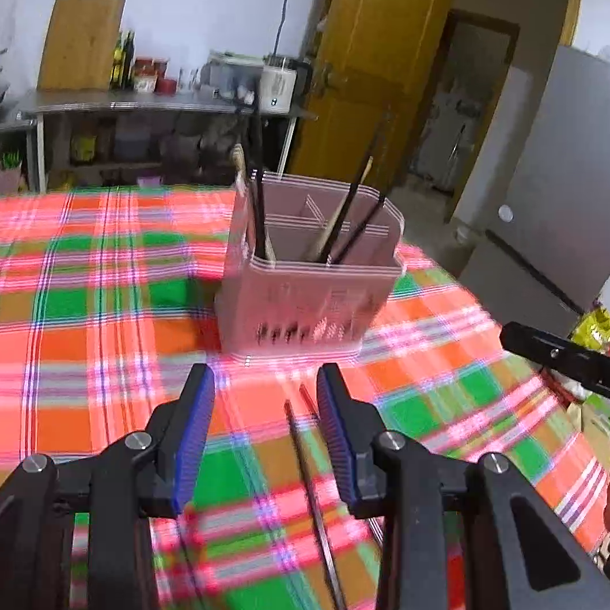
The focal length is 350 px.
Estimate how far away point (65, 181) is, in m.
1.361
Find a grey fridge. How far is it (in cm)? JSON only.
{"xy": [542, 265], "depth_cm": 91.8}
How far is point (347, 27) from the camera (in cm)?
129.1
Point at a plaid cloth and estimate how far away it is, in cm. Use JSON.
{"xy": [62, 314], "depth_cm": 30.0}
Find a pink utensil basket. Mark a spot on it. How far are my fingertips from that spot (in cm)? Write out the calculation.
Where the fingertips would meet: pixel (267, 373), depth: about 13.1 cm
Pink utensil basket: pixel (292, 306), depth: about 29.4 cm
Ahead = object depth - fingertip depth = 29.4 - 13.1 = 16.3 cm
Right of the fingertips: about 2.1 cm
Down from the fingertips: about -1.4 cm
Distance = sqrt(ahead^2 + right^2 + down^2) = sqrt(16.3^2 + 2.1^2 + (-1.4)^2) = 16.5 cm
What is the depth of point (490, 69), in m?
2.443
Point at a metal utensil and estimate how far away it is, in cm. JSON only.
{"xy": [330, 574], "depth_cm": 17.9}
